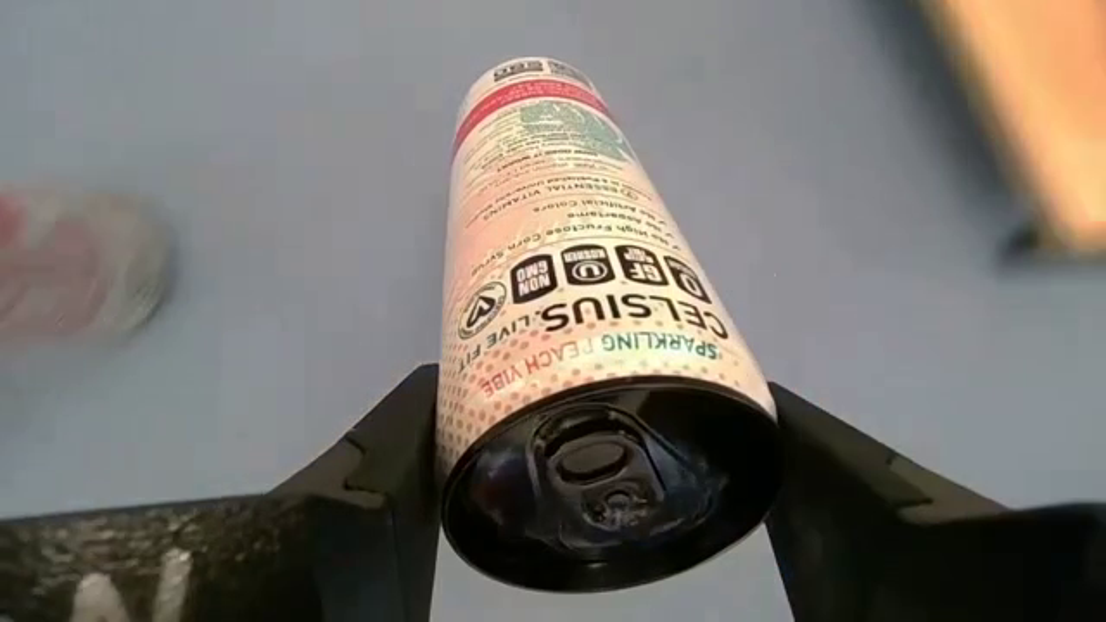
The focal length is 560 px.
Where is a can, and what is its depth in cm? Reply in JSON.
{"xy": [612, 455], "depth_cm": 8.2}
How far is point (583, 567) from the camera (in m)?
0.095
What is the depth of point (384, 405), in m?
0.091
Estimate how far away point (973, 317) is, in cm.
31.7
